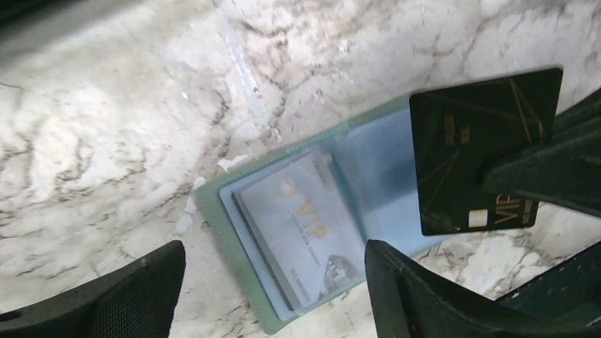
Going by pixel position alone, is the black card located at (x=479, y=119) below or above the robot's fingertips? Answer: above
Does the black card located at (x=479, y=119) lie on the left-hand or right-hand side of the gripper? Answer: right
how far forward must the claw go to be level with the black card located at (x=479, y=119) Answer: 3.9 centimeters
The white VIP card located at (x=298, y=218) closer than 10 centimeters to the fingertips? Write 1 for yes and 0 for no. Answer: 1
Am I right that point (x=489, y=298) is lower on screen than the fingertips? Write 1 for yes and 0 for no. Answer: 1
